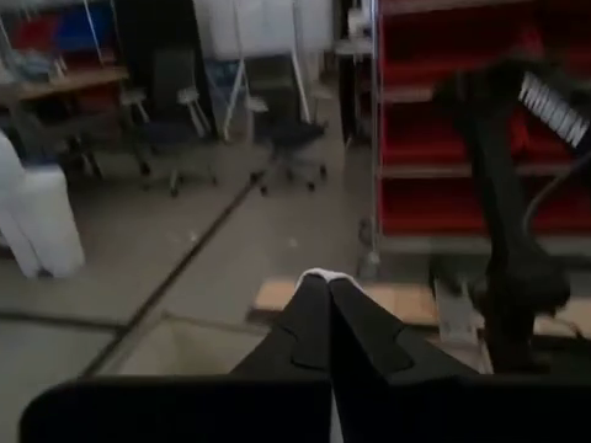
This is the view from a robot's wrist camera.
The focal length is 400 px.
Please tell me the depth of pixel (56, 323) as seen from the camera. I need it in m. A rough figure will do. Answer in JSON.
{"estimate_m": 2.0}
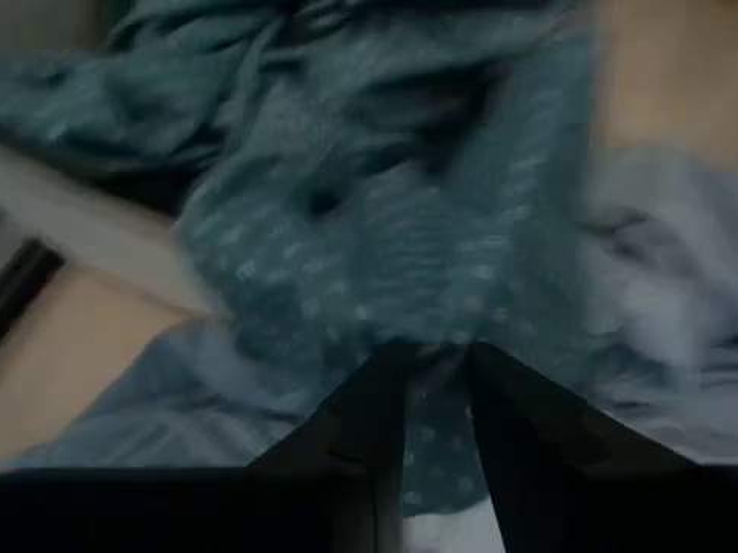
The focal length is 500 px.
Please tell me the depth of pixel (718, 155) as seen from the camera. I need it in m. A rough figure will do. Answer in JSON.
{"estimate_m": 0.3}
